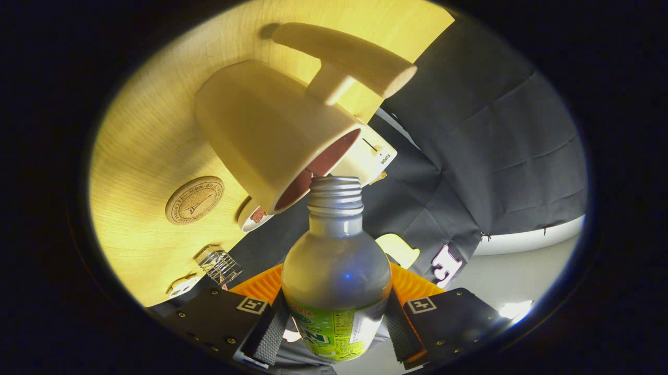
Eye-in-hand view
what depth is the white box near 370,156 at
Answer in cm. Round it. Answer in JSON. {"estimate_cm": 38}
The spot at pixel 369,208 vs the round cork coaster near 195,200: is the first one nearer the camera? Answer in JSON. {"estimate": false}
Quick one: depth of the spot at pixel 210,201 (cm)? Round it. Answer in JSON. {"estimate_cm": 20}
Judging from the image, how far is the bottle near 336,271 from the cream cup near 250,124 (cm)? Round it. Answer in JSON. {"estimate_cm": 9}
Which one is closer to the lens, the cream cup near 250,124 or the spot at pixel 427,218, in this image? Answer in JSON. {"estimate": "cream cup near 250,124"}
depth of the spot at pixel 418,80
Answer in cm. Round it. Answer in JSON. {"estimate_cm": 55}
